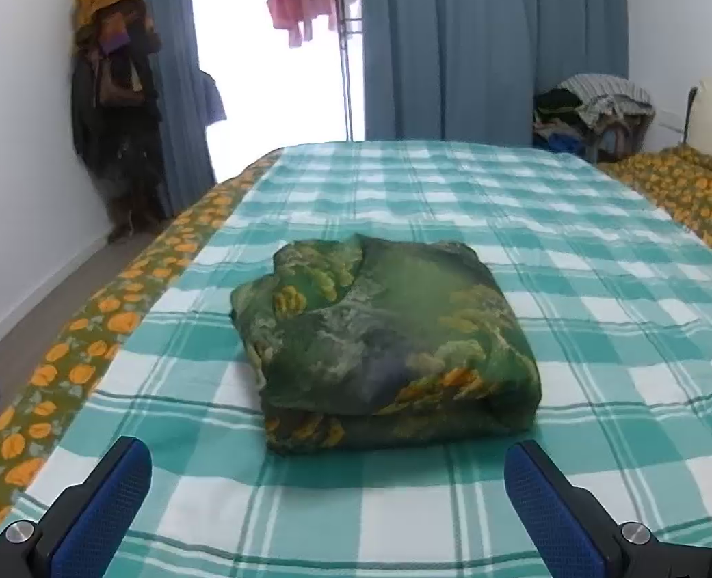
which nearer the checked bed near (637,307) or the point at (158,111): the checked bed near (637,307)
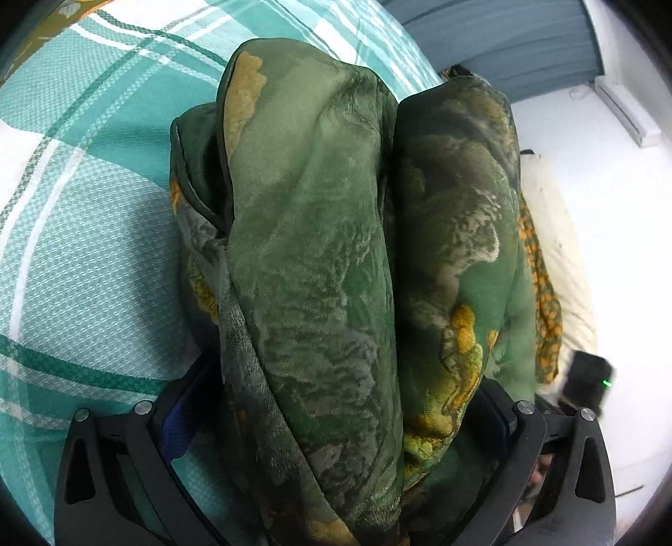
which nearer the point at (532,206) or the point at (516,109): the point at (532,206)
